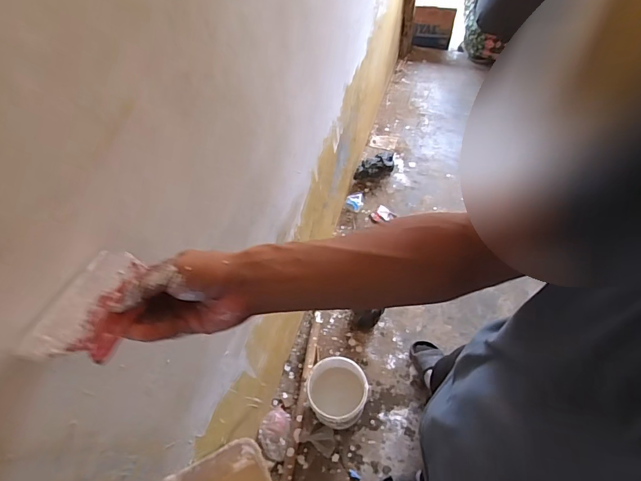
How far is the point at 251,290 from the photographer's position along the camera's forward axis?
0.360 m

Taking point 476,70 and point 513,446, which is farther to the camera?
point 476,70

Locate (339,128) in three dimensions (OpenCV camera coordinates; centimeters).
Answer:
(6.4, -37.6, 134.4)

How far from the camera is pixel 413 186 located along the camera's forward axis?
179.6 cm

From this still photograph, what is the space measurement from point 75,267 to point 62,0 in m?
0.236

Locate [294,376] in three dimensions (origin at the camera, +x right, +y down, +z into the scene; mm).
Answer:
(-91, 467, 1378)

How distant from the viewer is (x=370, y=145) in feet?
6.362

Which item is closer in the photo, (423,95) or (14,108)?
(14,108)

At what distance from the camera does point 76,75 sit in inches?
13.89

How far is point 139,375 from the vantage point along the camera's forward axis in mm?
570

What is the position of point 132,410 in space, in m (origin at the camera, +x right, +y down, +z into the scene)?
(-0.269, 0.243, 0.574)

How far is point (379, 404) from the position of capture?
131.4cm

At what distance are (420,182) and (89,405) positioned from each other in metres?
1.581

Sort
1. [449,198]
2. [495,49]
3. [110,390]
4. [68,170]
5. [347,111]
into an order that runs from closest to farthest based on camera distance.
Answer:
[68,170], [110,390], [347,111], [449,198], [495,49]

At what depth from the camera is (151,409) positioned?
2.051 ft

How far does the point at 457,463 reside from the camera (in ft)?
1.439

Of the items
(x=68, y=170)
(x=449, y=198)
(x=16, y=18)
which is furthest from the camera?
(x=449, y=198)

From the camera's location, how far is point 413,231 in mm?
386

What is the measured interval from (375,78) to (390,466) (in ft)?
5.779

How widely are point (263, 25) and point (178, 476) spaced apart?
0.654m

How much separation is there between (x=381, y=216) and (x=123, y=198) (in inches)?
53.13

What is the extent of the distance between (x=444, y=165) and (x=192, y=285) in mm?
1695

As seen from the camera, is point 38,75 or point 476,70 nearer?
point 38,75
